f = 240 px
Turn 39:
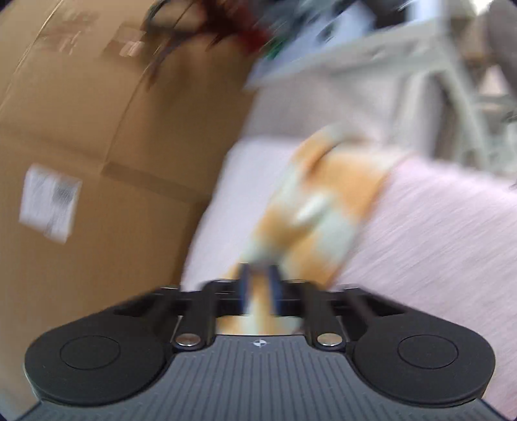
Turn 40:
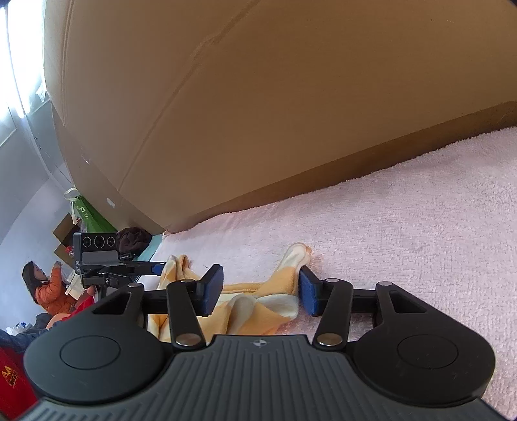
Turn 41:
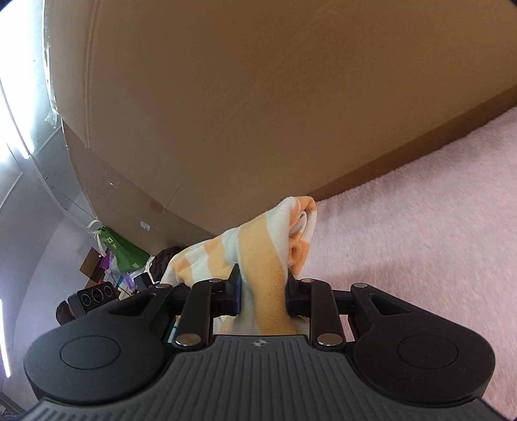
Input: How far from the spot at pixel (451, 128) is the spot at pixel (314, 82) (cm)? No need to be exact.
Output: Straight line: 14 centimeters.
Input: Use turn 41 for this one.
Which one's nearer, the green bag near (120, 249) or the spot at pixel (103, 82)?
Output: The closer one is the spot at pixel (103, 82).
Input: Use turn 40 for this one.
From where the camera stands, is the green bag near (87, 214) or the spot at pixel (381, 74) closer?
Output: The spot at pixel (381, 74) is nearer the lens.
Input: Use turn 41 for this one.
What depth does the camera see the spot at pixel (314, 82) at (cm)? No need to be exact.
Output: The camera is 19 centimeters from the spot at pixel (314, 82).
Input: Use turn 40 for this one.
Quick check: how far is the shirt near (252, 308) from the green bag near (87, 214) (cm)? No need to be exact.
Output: Somewhere around 139 centimeters.
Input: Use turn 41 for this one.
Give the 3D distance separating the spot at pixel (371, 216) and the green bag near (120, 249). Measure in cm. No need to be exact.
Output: They're about 131 centimeters apart.
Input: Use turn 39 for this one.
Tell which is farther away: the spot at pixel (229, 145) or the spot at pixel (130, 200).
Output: The spot at pixel (229, 145), by depth.
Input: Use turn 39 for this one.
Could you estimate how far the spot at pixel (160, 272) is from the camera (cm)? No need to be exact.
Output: Estimated at 34 centimeters.
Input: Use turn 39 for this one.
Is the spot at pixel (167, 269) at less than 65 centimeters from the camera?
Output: Yep.
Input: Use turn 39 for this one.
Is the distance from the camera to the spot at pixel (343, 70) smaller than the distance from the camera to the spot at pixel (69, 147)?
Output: Nope.
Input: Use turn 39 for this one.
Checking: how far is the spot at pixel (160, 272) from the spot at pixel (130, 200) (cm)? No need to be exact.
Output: That's roughly 12 centimeters.
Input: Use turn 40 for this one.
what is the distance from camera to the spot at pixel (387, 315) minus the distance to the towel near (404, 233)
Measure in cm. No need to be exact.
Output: -6 centimeters, approximately.
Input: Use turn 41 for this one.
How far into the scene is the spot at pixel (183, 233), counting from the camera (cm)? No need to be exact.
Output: Depth: 71 centimeters.
